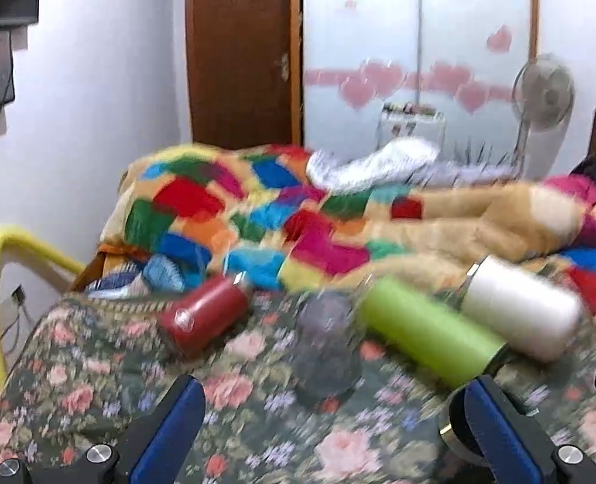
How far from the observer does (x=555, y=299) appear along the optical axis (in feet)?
1.011

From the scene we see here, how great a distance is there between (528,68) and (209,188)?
1.635m

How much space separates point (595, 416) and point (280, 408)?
0.342m

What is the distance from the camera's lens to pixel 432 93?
199.5 centimetres

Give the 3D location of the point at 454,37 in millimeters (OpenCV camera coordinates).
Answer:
(911, -1298, 1809)

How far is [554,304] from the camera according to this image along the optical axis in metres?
0.305

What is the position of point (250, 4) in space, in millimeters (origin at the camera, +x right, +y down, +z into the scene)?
(-411, -1839, 2331)

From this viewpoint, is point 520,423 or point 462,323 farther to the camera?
point 462,323

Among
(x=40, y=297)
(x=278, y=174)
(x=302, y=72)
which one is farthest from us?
(x=302, y=72)

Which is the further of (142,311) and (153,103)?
(153,103)

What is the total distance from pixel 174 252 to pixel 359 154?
1734mm

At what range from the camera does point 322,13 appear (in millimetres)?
1855

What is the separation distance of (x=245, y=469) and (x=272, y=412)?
66mm

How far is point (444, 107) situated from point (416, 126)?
429 millimetres

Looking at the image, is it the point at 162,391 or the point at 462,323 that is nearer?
the point at 462,323

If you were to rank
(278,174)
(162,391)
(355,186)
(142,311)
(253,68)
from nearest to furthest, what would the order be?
(162,391), (142,311), (355,186), (278,174), (253,68)

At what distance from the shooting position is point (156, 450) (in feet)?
0.240

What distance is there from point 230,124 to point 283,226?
2189 mm

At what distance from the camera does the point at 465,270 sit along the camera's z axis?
66.8cm

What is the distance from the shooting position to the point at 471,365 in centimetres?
28.5

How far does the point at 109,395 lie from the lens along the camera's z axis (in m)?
0.378

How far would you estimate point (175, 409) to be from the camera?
0.090 meters

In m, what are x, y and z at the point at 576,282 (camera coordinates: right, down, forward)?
(0.561, 0.067, 0.566)
